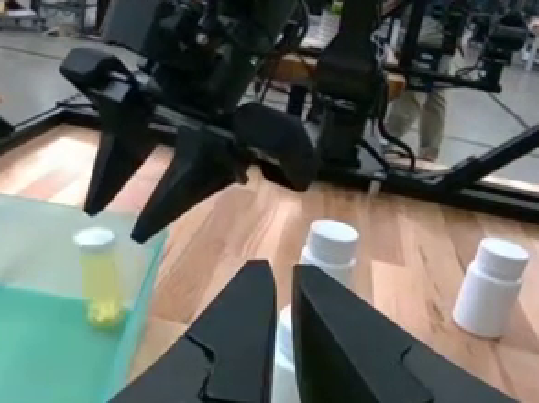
- How far is the small yellowish bottle seen at (92,239) from me, looking through this camera?
- About 38.2 cm.
- What's the z-distance of the white bottle seen at (492,286) from the camera?
- About 45.4 cm.
- If you measured straight from the small yellowish bottle seen at (92,239) to the white bottle seen at (492,286) with a ruler, what would you get?
- About 30.1 cm.
- How big is the white bottle seen at (492,286) along its longest side?
- About 7.8 cm.
